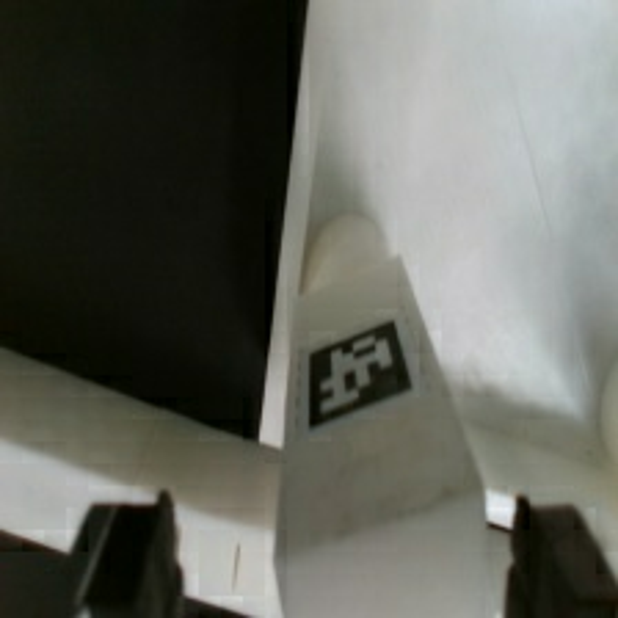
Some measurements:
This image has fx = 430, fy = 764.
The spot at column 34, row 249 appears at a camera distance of 6.1in.
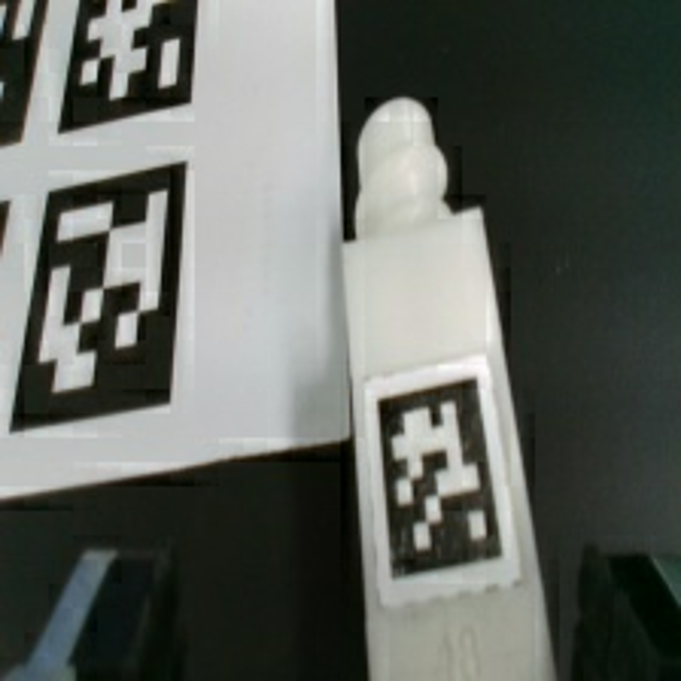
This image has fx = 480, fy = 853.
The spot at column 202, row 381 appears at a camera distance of 5.1in.
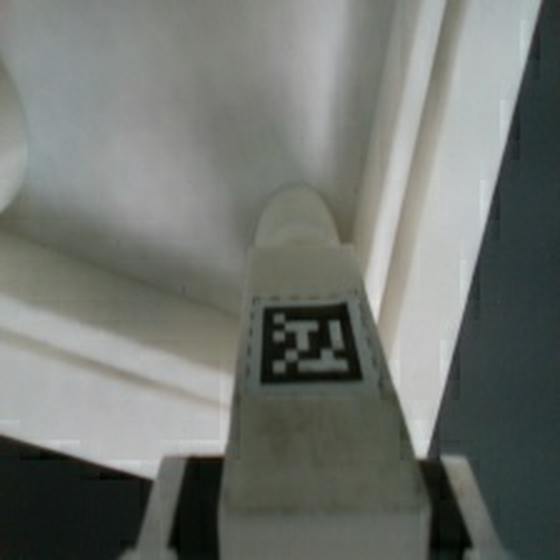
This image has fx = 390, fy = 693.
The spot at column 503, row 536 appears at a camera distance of 7.5in.
